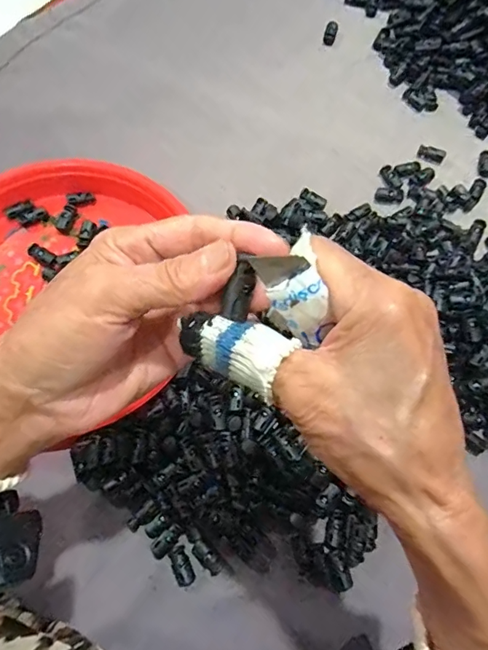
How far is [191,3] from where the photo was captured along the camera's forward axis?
54.7cm

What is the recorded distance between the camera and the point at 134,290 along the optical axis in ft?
0.568

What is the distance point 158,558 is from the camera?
35.5cm

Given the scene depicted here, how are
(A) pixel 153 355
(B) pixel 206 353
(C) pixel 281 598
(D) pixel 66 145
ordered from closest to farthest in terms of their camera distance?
(B) pixel 206 353
(A) pixel 153 355
(C) pixel 281 598
(D) pixel 66 145

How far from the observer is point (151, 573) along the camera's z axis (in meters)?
0.352

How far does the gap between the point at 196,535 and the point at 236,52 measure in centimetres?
51.5

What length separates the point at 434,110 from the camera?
1.675ft

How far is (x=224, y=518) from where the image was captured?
0.353 meters

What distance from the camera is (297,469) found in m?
0.366

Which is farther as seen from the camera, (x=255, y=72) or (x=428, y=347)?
(x=255, y=72)

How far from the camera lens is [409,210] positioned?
454 millimetres

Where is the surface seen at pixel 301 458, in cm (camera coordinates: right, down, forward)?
(4.6, 10.6, 36.7)

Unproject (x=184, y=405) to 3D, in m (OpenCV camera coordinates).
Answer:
(-0.049, 0.065, 0.372)

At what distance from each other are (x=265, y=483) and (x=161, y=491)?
0.268ft

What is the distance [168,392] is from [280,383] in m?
0.224

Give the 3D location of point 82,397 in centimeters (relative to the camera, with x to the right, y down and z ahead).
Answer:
(-6.8, 3.0, 19.3)

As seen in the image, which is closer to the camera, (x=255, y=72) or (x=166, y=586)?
(x=166, y=586)

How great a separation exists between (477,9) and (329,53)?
16.2 cm

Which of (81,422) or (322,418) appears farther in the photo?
(81,422)

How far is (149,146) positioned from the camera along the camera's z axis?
0.521 meters

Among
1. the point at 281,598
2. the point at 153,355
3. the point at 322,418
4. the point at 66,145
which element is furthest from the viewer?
the point at 66,145

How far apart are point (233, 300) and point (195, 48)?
18.74 inches

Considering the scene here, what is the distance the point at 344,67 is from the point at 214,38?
0.511 ft
